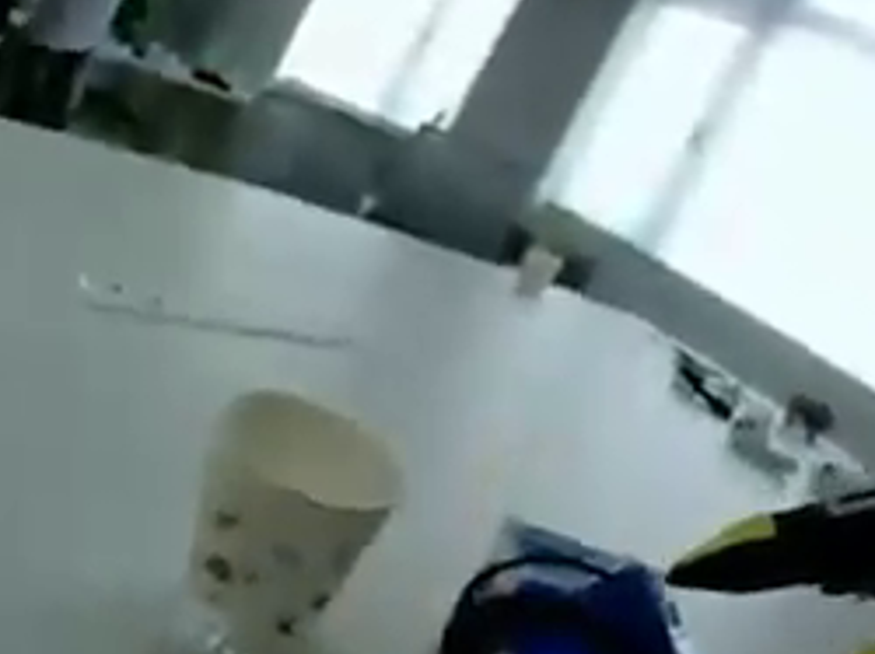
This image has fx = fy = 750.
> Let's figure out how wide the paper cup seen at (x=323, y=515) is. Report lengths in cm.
~5.7 cm
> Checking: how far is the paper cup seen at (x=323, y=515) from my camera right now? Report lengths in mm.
~224 mm
